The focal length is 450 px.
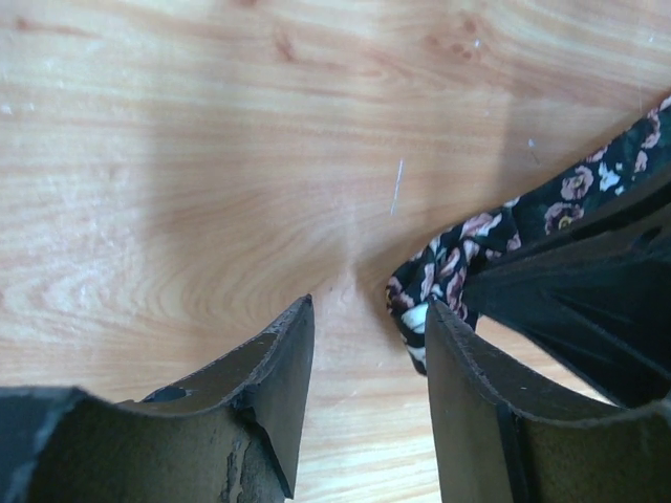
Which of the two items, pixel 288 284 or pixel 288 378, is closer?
pixel 288 378

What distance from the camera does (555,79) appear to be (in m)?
0.199

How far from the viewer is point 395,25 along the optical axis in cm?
17.2

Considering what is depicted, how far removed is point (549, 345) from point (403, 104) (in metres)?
0.109

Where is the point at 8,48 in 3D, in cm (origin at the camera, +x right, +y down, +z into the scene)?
(-9.4, -5.9, 13.8)

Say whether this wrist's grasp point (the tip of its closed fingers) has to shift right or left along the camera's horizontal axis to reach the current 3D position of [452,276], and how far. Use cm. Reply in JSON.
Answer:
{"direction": "right", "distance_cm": 3.7}

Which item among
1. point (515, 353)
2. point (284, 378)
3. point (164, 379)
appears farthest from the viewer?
point (515, 353)

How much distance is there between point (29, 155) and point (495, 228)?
0.168 m

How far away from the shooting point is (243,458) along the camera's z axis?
6.3 cm

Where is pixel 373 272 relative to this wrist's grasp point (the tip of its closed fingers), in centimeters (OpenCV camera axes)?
(0.5, -1.0, 3.9)

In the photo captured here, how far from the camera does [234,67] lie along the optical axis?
6.21 inches

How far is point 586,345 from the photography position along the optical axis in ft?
0.503

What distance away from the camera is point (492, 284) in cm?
16.6

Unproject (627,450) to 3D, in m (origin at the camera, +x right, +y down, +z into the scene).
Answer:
(0.025, 0.017, 0.036)

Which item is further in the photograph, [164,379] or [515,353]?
[515,353]

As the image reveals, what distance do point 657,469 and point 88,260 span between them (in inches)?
6.36

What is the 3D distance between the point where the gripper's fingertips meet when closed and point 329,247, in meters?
0.039

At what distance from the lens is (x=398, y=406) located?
8.02 inches

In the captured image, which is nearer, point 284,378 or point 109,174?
point 284,378

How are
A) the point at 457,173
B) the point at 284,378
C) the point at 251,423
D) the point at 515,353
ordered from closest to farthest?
the point at 251,423, the point at 284,378, the point at 457,173, the point at 515,353

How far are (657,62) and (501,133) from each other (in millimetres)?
104

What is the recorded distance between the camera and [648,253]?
113mm

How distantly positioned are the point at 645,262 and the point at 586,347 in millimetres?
48

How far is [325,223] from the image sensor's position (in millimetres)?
178

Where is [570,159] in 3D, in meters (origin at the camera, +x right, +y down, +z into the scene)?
(0.114, -0.044, 0.210)

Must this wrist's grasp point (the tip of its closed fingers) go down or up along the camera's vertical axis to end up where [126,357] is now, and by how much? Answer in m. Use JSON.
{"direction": "down", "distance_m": 0.018}

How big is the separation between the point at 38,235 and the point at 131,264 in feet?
0.091
